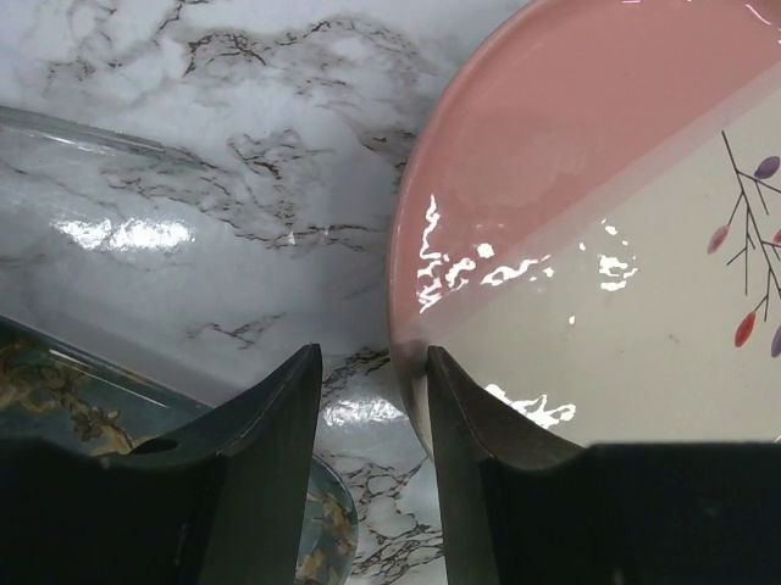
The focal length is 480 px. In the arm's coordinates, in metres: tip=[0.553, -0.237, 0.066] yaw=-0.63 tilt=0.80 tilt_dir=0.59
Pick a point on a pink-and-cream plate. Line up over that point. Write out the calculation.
Pink-and-cream plate: pixel (586, 244)
Spot straight below the gripper: (342, 333)
Gap right in the image: about 0.085 m
Gap up in the image: about 0.034 m
Image right, in the arm's axes = (cos(yaw), sin(yaw)) = (cos(-0.63), sin(-0.63)) = (0.808, -0.589)
Image up, in the arm's axes = (-sin(yaw), cos(yaw)) = (0.589, 0.808)
Move = gap right * image right + gap up * image up = 0.085 * (0.808, -0.589) + 0.034 * (0.589, 0.808) = (0.089, -0.023) m
Target = tip + move = (0.553, -0.237) + (0.089, -0.023) = (0.642, -0.260) m
Distance to move = sqrt(0.089^2 + (-0.023)^2) = 0.092 m
Already lined up (within 0.02 m)? 0.092 >= 0.02, so no
